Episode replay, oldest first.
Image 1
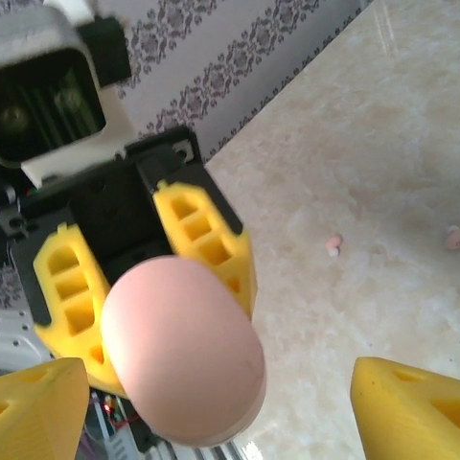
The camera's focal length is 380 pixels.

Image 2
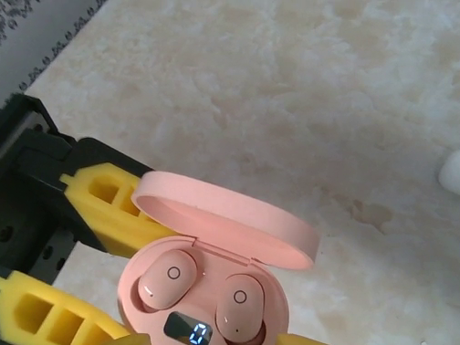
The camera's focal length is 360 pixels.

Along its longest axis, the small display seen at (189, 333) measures 0.6 inches.
